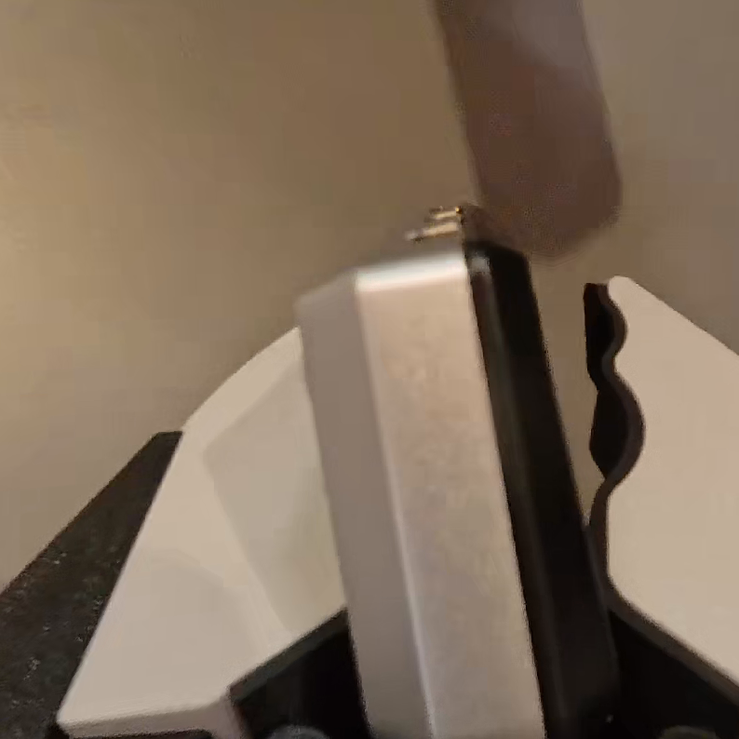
Input: Pixel x=615, y=120 — depth? Use centimetres. Write numbers in words.
Output: nineteen centimetres
Input: Which is nearer to us in this shot, pixel x=559, y=192 or pixel x=257, y=452?
Output: pixel x=257, y=452
Input: Of pixel x=113, y=736 and pixel x=503, y=184, which one is farther from the camera?
Output: pixel x=503, y=184
